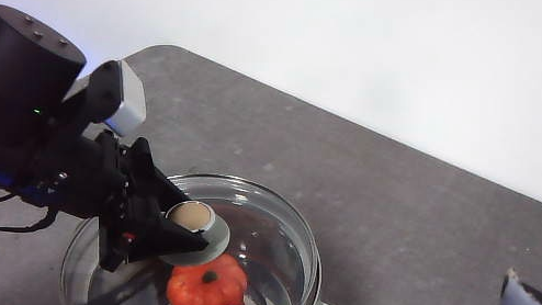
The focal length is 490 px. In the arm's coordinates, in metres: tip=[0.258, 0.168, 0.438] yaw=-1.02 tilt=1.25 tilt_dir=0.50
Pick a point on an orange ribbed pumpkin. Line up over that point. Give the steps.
Orange ribbed pumpkin: pixel (206, 284)
Going straight down, the gripper lands: below the picture
Gap right in the picture ~ -0.082 m
Gap up in the picture ~ 0.244 m
Picture right, in the arm's axes = (cos(yaw), sin(yaw)) = (cos(-1.02), sin(-1.02)) = (0.523, -0.852)
Picture up, in the arm's axes = (-sin(yaw), cos(yaw)) = (0.852, 0.523)
Move = gap right * picture right + gap up * picture up = -0.082 * (0.523, -0.852) + 0.244 * (0.852, 0.523) = (0.165, 0.197) m
Goal = tip + move = (0.258, 0.168) + (0.165, 0.197) = (0.423, 0.365) m
Length of the move = sqrt(0.165**2 + 0.197**2) = 0.257 m
Lined up to begin with (within 0.02 m)? 0.257 >= 0.02, so no
